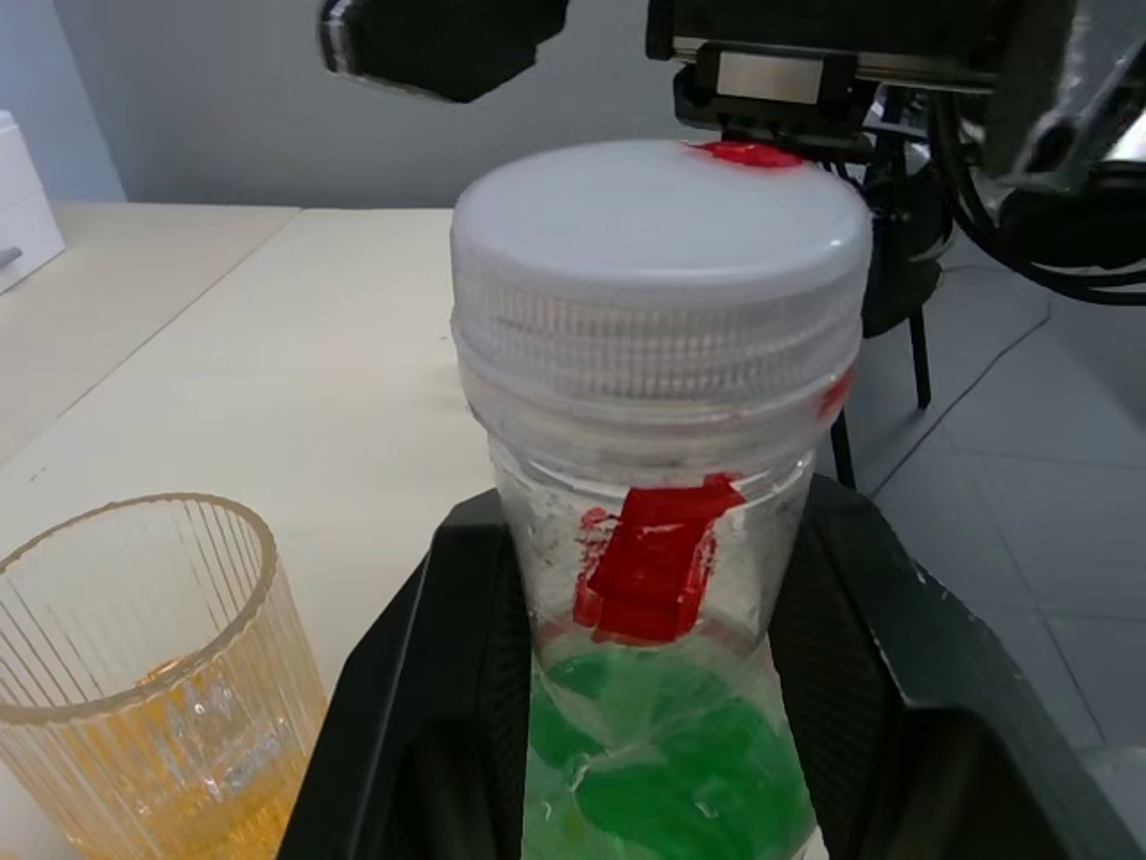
> Any idea how wide the white cap seen at (622, 348) is? [inches] Answer in JSON.
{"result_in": 1.3}
